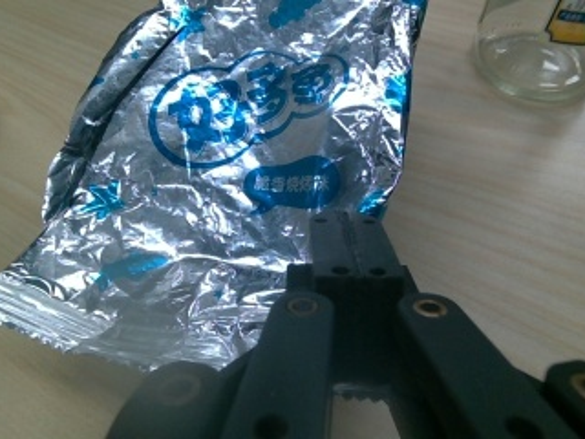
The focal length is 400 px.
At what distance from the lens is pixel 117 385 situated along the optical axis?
0.379 feet

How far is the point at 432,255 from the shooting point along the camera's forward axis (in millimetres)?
142

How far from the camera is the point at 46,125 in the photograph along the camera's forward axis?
0.194 metres

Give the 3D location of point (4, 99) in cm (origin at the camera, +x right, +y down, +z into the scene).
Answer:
(-14.7, -6.1, 20.7)

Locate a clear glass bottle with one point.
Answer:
(560, 46)

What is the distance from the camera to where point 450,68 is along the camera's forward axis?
19.8cm

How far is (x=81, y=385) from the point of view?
127 millimetres

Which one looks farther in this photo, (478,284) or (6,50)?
(6,50)

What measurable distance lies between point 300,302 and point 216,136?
9.3 centimetres

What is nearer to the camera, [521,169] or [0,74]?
[521,169]

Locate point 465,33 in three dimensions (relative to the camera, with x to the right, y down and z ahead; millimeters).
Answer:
(95, -102, 214)

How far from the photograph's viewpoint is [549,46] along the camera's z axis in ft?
0.509

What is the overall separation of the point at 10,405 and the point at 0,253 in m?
0.059

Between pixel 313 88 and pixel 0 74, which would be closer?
pixel 313 88

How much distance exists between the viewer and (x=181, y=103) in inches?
6.11

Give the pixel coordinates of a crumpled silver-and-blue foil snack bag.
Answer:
[231,156]

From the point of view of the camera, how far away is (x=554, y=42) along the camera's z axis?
15.3 centimetres

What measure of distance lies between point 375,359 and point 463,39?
0.198 m
